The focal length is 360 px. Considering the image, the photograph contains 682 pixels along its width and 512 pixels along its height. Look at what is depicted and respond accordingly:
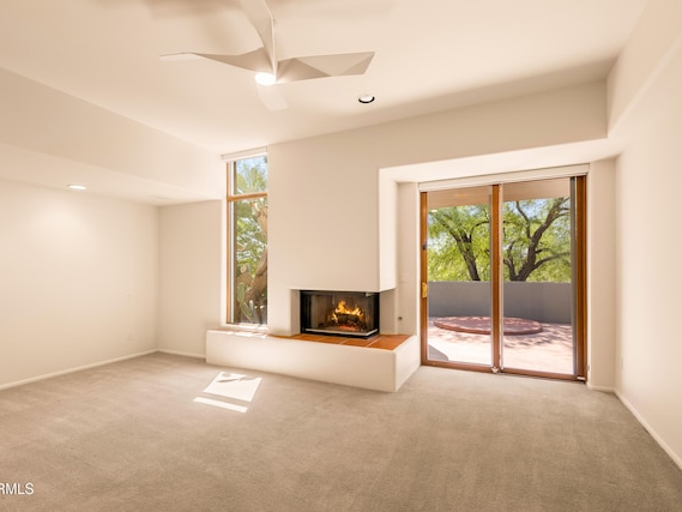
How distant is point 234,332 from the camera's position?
17.1ft

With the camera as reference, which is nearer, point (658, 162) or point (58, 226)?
point (658, 162)

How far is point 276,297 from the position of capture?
5.09 metres

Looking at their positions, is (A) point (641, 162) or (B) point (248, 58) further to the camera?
(A) point (641, 162)

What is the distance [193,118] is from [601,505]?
494cm

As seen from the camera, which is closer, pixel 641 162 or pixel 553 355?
pixel 641 162

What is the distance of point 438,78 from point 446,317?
3084 millimetres

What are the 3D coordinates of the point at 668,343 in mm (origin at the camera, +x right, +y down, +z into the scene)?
(2452, 657, 2745)

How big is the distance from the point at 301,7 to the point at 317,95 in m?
1.21

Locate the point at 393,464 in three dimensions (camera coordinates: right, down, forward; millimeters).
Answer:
(369, 1472, 2530)

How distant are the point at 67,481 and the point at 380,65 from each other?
3.92 meters

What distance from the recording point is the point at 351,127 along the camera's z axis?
4556 millimetres

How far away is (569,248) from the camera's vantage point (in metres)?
4.43

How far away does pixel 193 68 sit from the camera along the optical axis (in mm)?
3133

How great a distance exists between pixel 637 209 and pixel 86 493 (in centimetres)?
487

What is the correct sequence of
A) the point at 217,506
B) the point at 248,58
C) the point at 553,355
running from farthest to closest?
1. the point at 553,355
2. the point at 248,58
3. the point at 217,506

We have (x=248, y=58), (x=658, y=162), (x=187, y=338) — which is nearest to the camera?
(x=248, y=58)

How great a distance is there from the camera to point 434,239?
5142 mm

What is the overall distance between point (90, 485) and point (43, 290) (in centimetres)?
341

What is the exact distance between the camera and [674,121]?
8.66ft

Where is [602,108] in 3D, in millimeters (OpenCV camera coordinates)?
(2441, -1379, 3407)

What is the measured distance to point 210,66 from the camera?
3096 mm

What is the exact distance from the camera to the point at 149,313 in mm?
5983
